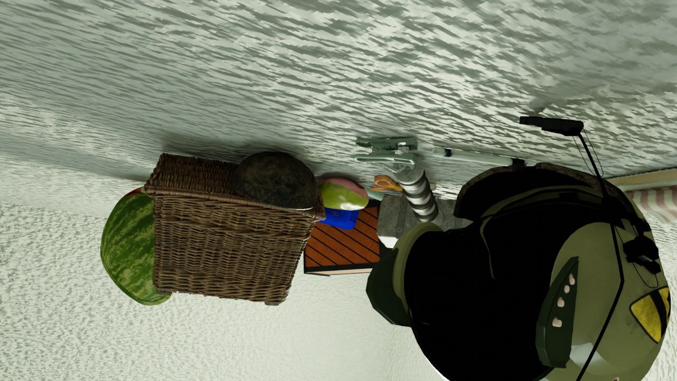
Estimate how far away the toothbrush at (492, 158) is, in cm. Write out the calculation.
Edges: (430, 150), (539, 162)
Actual size parallel to the image plane ≈ 13.0 cm
Size in pixels = √((539 - 430)² + (162 - 150)²) = 110 px
Focal length ≈ 490 px
Distance from the camera = focal length × actual size / size in pixels = 490 × 13.0 / 110 = 57.9 cm
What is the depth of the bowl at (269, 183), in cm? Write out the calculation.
Edges: (232, 176), (318, 194)
Actual size parallel to the image plane ≈ 12.1 cm
Size in pixels = √((318 - 232)² + (194 - 176)²) = 88 px
Distance from the camera = focal length × actual size / size in pixels = 490 × 12.1 / 88 = 67.4 cm
